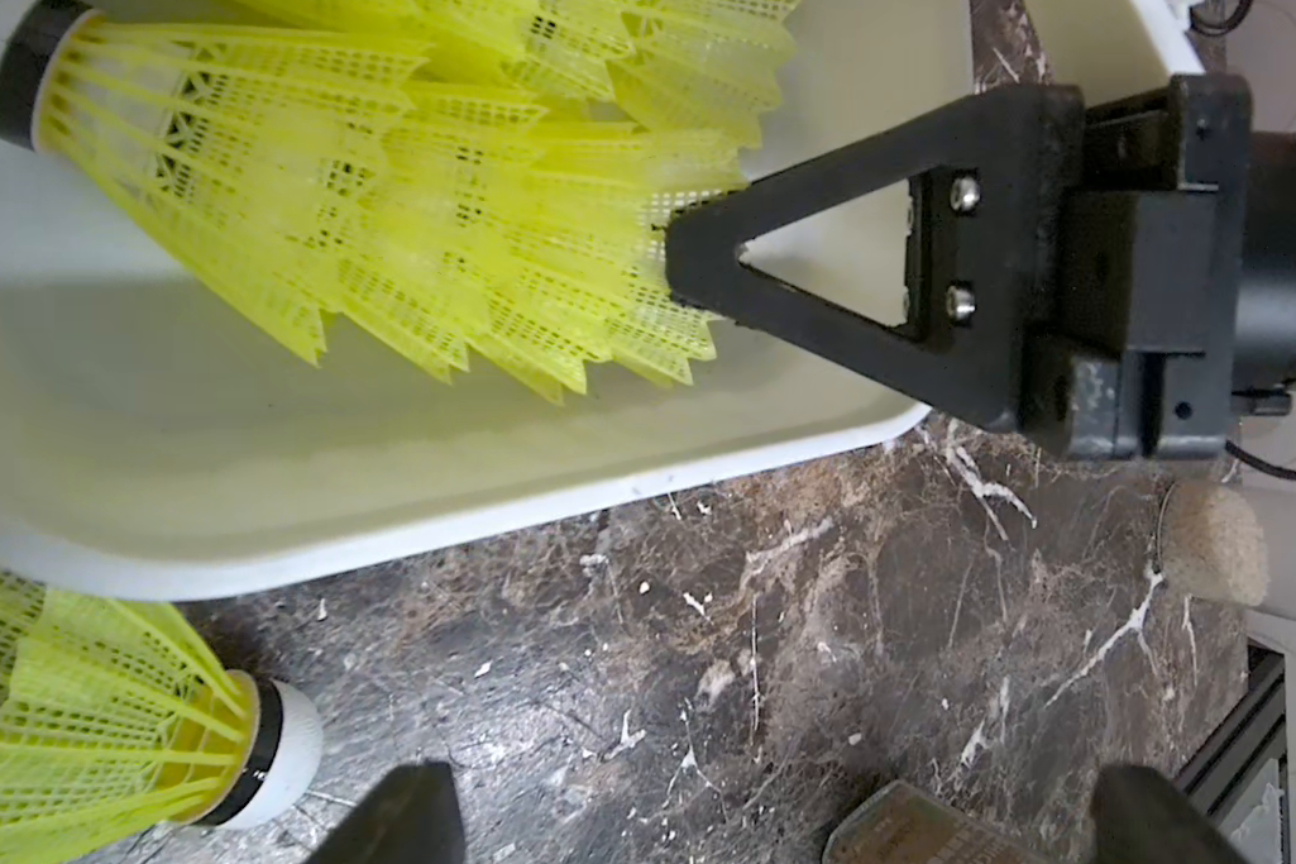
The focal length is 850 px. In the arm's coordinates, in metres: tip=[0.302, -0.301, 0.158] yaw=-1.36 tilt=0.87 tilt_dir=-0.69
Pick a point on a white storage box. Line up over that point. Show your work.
White storage box: at (53, 314)
Spot straight below the gripper: (350, 562)
Offset right in the image ≈ -0.055 m
Offset up in the image ≈ 0.054 m
Image right, in the arm's axes = (cos(yaw), sin(yaw)) = (cos(-1.36), sin(-1.36)) = (0.209, -0.978)
Image up, in the arm's axes = (-sin(yaw), cos(yaw)) = (0.978, 0.209)
Move = offset right * image right + offset up * image up = -0.055 * (0.209, -0.978) + 0.054 * (0.978, 0.209) = (0.041, 0.065) m
Goal = tip + move = (0.302, -0.301) + (0.041, 0.065) = (0.343, -0.236) m
Length of the move = sqrt(0.041^2 + 0.065^2) = 0.077 m
Already lined up (within 0.02 m)? 0.077 >= 0.02, so no
